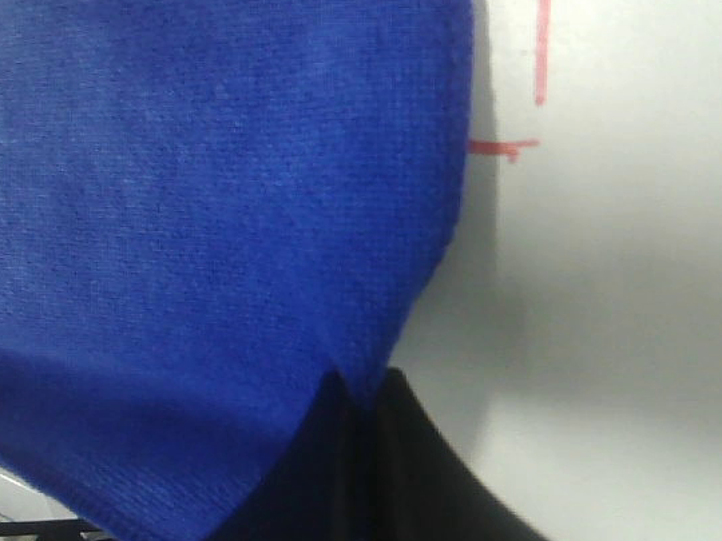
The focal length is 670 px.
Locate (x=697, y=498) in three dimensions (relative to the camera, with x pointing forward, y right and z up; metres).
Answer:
(0.123, 0.060, -0.041)

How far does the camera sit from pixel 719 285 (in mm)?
103

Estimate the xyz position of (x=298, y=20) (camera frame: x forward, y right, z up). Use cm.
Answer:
(11.6, -1.1, 4.4)

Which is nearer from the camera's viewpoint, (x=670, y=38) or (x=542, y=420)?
(x=670, y=38)

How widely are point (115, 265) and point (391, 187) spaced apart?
0.077 meters

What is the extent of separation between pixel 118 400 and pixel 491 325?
102 mm

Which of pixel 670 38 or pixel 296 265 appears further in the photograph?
pixel 296 265

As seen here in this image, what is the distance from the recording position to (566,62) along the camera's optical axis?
0.317 feet

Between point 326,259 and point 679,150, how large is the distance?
62 millimetres

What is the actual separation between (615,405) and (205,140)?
0.092 metres

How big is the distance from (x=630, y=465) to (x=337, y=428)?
62mm

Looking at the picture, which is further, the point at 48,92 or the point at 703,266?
the point at 48,92

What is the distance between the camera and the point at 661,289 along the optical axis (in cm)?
10.7

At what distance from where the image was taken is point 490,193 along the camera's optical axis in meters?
0.111

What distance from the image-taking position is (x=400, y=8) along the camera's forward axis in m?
0.104

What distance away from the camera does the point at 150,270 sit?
15.3 centimetres

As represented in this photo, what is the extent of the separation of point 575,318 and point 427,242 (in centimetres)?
2.8

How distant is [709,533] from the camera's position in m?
0.126

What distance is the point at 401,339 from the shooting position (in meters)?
0.133

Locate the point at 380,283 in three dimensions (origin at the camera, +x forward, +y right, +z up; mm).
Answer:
(122, 4, -2)

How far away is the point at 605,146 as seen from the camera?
100mm
